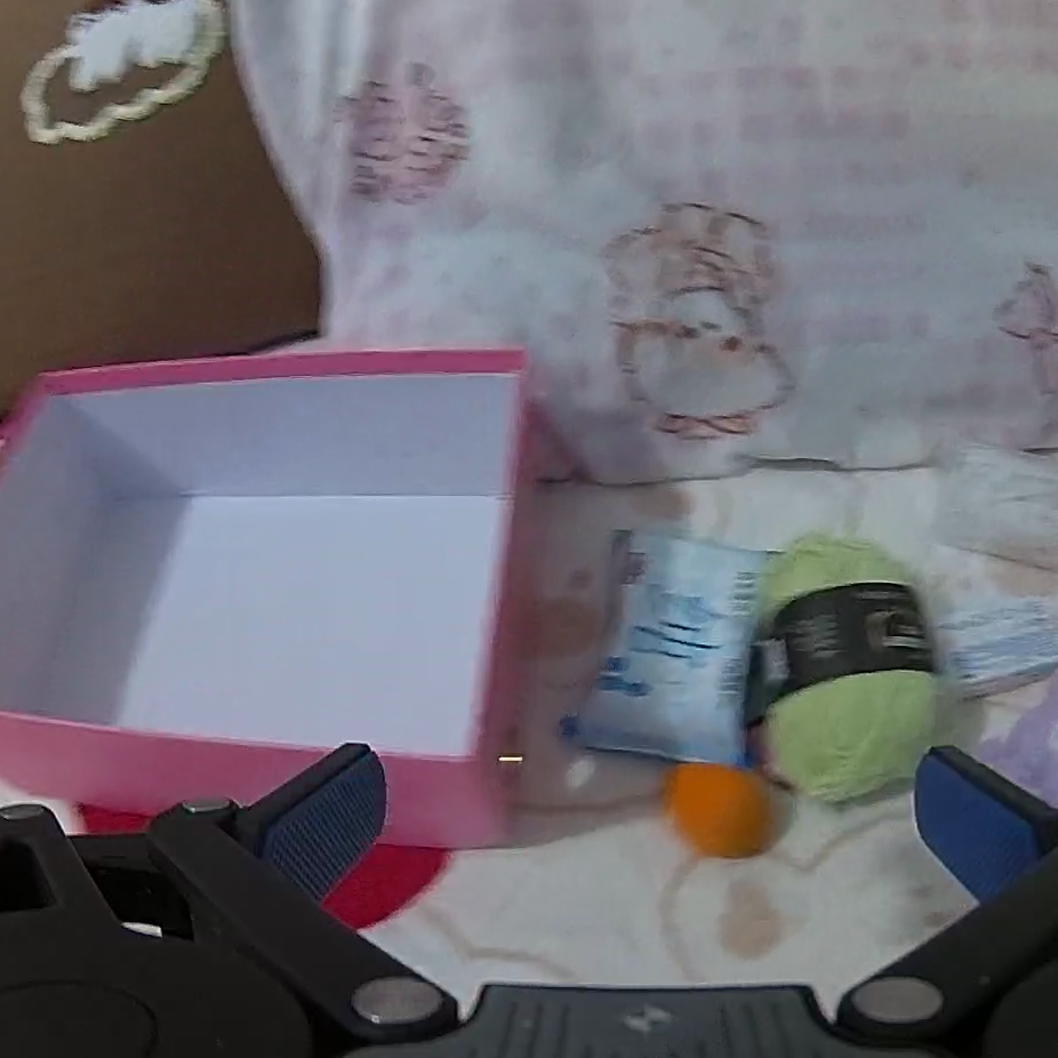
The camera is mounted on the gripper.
ok so the pillow at [882, 155] and the green yarn ball at [838, 738], which one is further away from the camera in this shot pillow
I'd like to know the width of the orange ball at [718, 810]. Report lengths in metres. 0.046
Kindly provide the distance between the pink box at [209, 574] and the orange ball at [718, 810]. Report lengths in metres. 0.307
What depth does the camera see the pink box at? Report lengths in metres. 0.440
